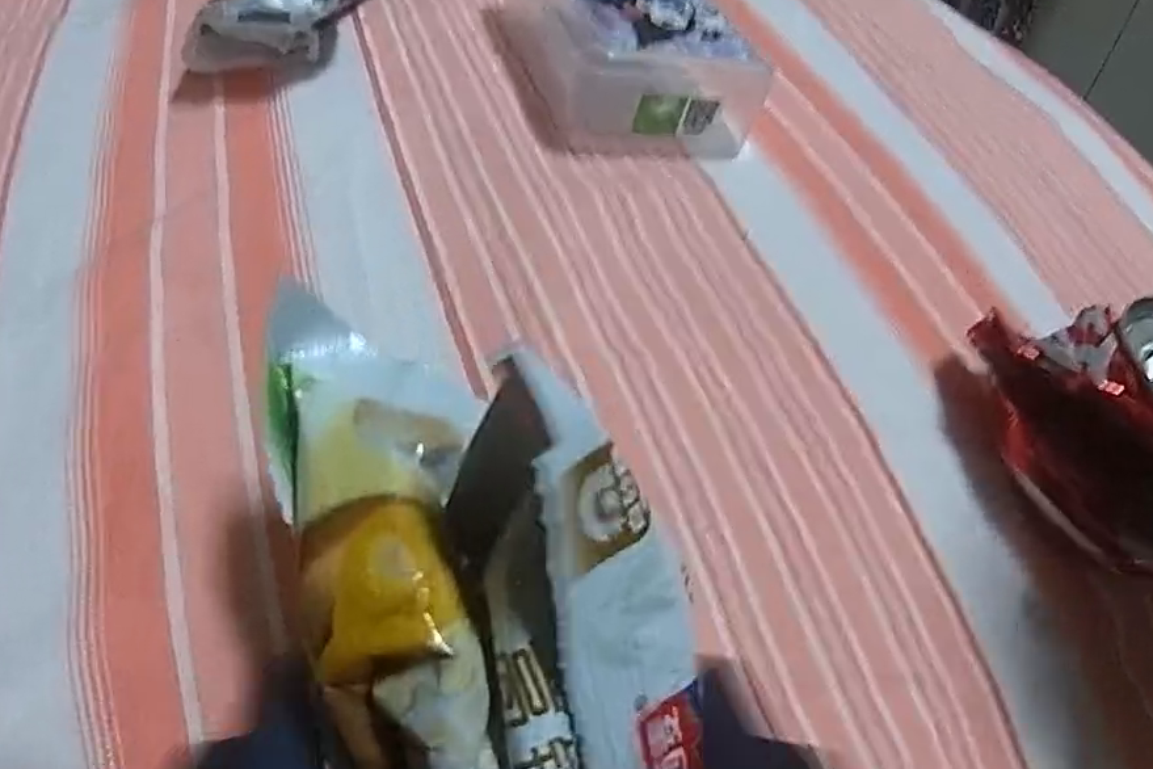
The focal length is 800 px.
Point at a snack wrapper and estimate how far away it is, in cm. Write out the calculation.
Position in the image: (488, 587)
Edge pixels: (307, 649), (683, 580)
Apparent size = √((683 − 307)² + (649 − 580)²) = 382 px
True size ≈ 4.8 cm
Depth = focal length × true size / apparent size = 800 × 4.8 / 382 = 10.1 cm
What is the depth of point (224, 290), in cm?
17.2
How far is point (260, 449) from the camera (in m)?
0.152
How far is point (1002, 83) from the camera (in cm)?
27.4
